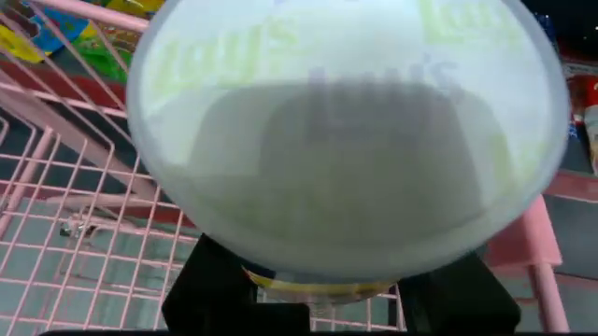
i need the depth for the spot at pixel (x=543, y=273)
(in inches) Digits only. 5.7
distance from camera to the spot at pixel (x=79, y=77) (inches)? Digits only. 14.5
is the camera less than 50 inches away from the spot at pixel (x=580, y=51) Yes
